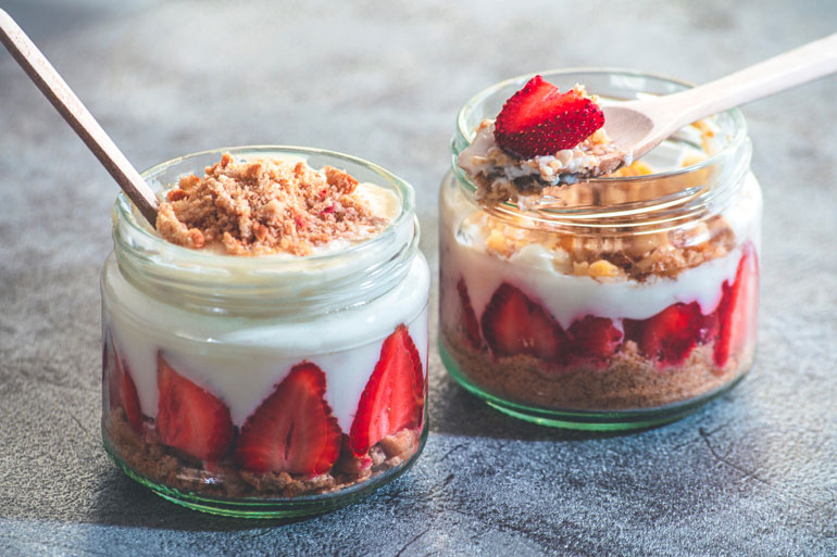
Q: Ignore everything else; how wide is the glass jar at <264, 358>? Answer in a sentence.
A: The glass jar at <264, 358> is roughly 78 mm across.
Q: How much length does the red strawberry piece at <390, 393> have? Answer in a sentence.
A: The actual length of the red strawberry piece at <390, 393> is close to 32 mm.
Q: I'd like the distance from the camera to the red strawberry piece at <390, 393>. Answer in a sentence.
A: From where the picture was taken, the red strawberry piece at <390, 393> is about 415 mm away.
